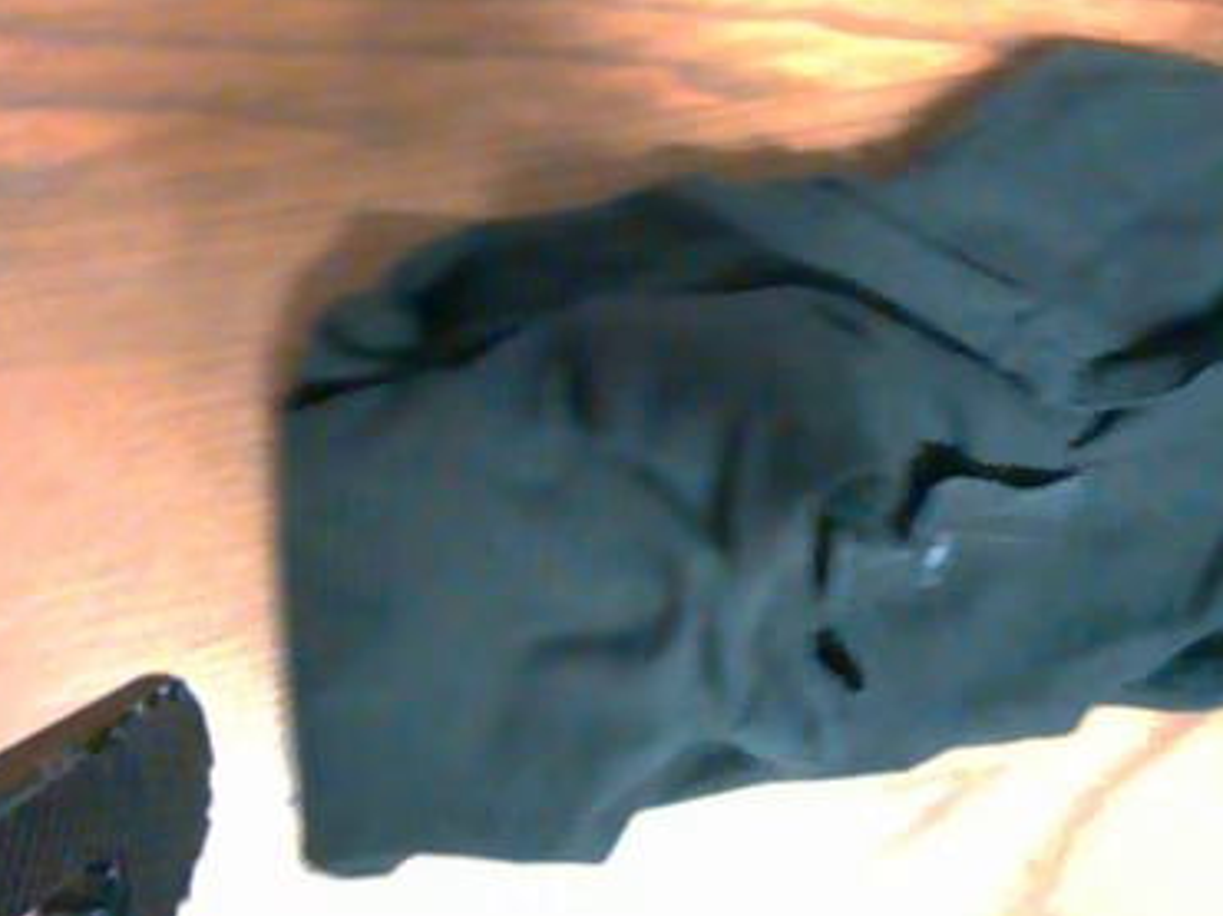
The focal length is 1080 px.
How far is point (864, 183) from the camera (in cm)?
27.2
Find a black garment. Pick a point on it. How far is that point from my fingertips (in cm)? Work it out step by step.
Where the fingertips would meet: at (695, 726), depth ≈ 9.5 cm
Black garment: at (811, 477), depth ≈ 24.4 cm
Forward = object depth − fingertip depth = 24.4 − 9.5 = 14.9 cm
Right of the fingertips ≈ 2.5 cm
Down from the fingertips ≈ -0.4 cm
Distance = √(forward² + right² + down²) = √(14.9² + 2.5² + (-0.4)²) = 15.1 cm
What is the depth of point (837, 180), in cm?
27.1
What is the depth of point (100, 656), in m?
0.221
